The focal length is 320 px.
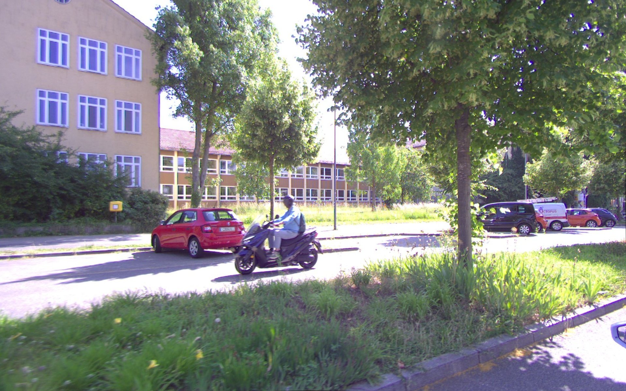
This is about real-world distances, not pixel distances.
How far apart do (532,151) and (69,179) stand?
1967 cm

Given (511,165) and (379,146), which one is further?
(511,165)

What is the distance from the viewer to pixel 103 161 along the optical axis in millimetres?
17393

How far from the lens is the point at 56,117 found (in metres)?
19.9

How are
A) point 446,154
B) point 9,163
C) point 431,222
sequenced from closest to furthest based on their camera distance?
point 446,154
point 9,163
point 431,222

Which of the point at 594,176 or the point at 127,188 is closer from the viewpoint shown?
the point at 127,188

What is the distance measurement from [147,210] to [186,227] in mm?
8660

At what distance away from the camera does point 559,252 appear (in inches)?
323

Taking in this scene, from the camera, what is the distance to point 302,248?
743 cm

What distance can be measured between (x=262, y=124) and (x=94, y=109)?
1664cm

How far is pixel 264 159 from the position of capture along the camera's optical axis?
12453 mm

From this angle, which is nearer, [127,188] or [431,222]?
[127,188]

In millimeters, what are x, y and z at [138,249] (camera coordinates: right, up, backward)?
(-6475, -1826, -11745)

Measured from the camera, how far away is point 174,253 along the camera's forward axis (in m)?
10.7

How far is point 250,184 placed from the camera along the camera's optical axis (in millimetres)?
33628

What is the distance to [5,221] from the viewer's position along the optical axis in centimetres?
1394

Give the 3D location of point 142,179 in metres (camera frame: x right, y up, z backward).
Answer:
(-11.96, 1.21, -22.18)

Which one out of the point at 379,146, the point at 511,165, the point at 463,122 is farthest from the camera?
the point at 511,165

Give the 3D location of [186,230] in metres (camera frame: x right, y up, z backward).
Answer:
(-3.87, -0.94, -9.63)

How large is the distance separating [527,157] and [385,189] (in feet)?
137

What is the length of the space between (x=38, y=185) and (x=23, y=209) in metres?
1.27

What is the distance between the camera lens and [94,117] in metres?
20.8

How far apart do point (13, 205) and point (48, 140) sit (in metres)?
3.89
